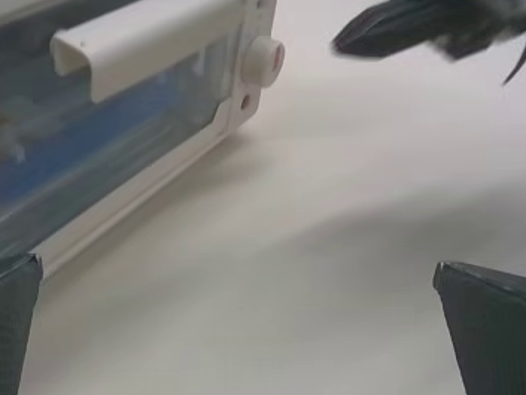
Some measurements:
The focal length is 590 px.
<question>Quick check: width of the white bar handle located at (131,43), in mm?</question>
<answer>~32 mm</answer>
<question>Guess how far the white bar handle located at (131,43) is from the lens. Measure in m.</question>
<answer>~0.249 m</answer>
